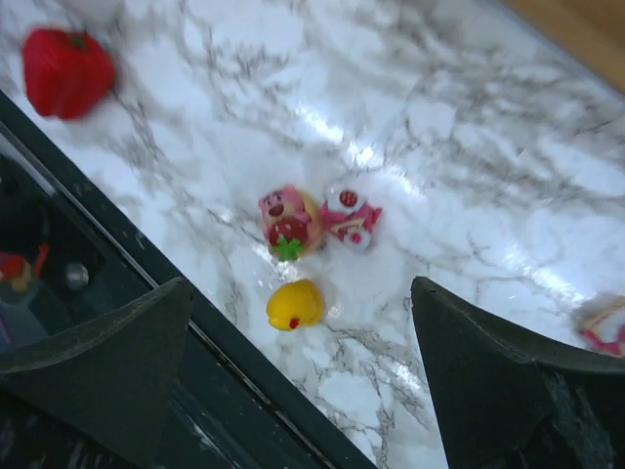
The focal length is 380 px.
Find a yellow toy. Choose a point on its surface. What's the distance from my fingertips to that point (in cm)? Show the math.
Where the fingertips would meet: pixel (299, 287), depth ~ 14.9 cm
Yellow toy: pixel (296, 305), depth ~ 29.6 cm
Ahead = object depth - fingertip depth = 29.6 - 14.9 = 14.7 cm
Right of the fingertips ~ -0.8 cm
Down from the fingertips ~ 3.3 cm
Straight-line distance = sqrt(ahead**2 + right**2 + down**2) = sqrt(14.7**2 + (-0.8)**2 + 3.3**2) = 15.1 cm
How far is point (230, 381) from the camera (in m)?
0.366
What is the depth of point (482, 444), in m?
0.086
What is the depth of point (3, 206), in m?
0.385
